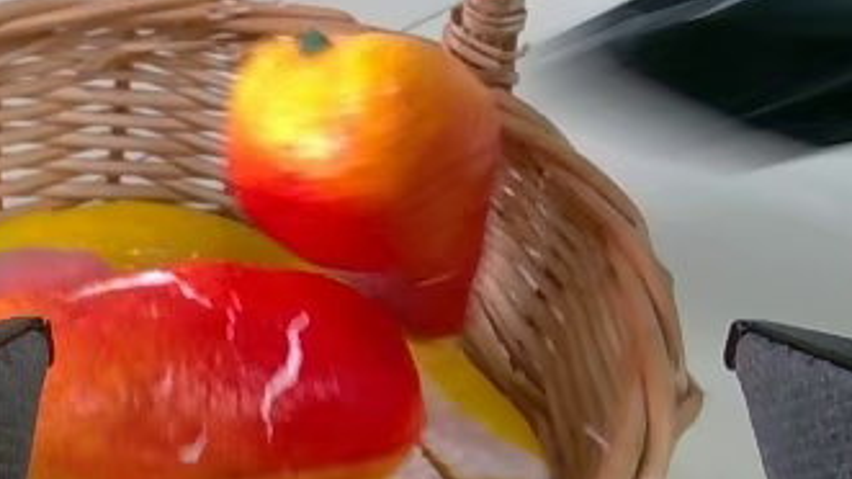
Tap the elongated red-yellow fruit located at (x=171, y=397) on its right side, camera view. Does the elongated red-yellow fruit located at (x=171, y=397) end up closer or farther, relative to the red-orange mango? farther
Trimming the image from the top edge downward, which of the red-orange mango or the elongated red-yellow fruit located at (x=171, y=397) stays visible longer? the elongated red-yellow fruit
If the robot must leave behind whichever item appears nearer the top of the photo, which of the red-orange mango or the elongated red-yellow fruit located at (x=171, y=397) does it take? the elongated red-yellow fruit
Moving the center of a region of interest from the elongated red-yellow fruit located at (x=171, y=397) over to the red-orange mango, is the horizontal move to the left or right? right
